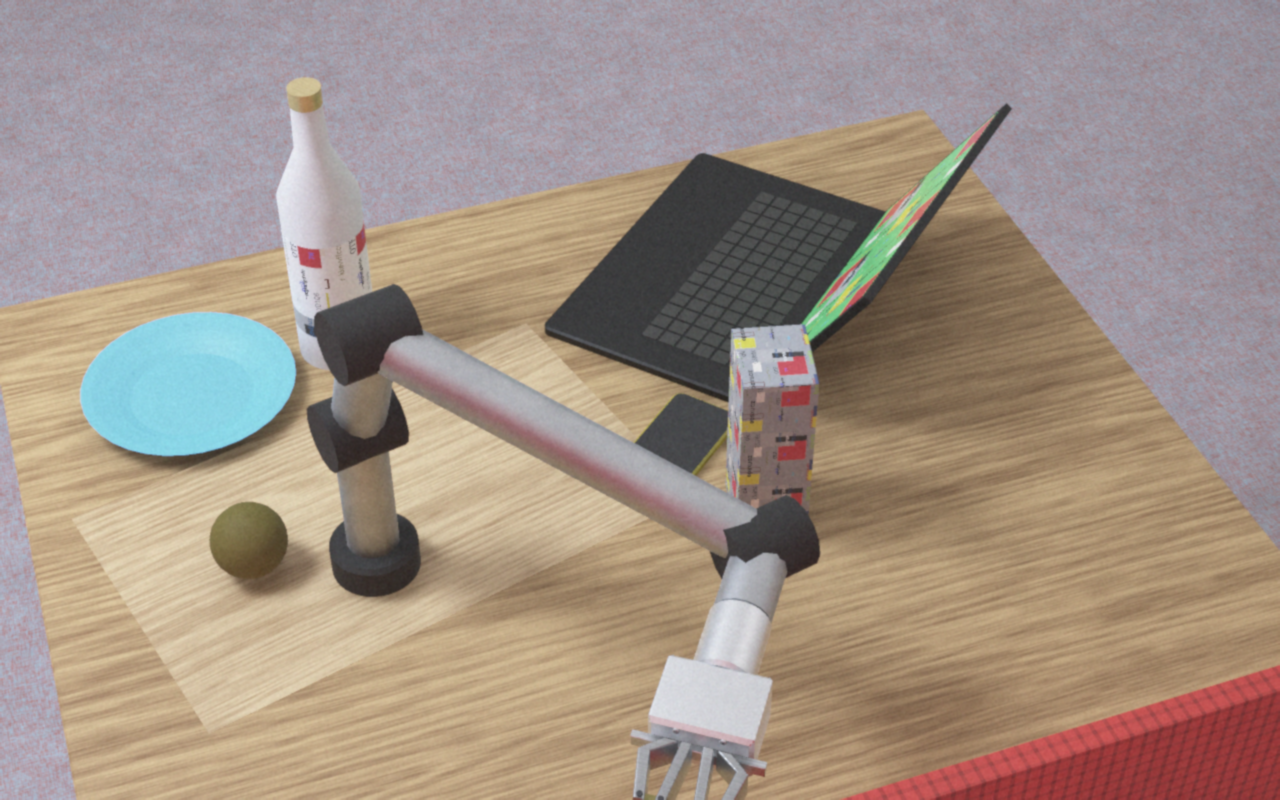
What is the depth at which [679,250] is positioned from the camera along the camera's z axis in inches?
80.20

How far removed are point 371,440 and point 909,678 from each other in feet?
1.584

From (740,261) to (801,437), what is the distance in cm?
39.3

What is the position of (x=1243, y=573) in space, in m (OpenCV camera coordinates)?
(0.524, 0.151, 1.727)

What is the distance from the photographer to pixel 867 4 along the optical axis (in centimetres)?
401.7

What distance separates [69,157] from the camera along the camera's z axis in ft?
11.935

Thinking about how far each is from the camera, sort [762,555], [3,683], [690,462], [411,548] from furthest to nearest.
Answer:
[3,683] → [690,462] → [411,548] → [762,555]

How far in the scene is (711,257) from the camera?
79.81 inches

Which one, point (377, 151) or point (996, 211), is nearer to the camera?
point (996, 211)

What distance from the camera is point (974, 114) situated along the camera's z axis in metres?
3.734

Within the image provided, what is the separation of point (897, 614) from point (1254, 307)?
1850 mm

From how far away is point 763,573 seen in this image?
1474mm

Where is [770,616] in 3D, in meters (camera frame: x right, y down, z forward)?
(0.096, 0.159, 1.465)

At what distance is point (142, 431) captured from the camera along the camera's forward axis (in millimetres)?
1848

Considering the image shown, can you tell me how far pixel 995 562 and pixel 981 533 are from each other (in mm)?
36

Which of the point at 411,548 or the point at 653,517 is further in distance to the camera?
the point at 411,548

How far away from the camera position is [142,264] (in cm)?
341.0
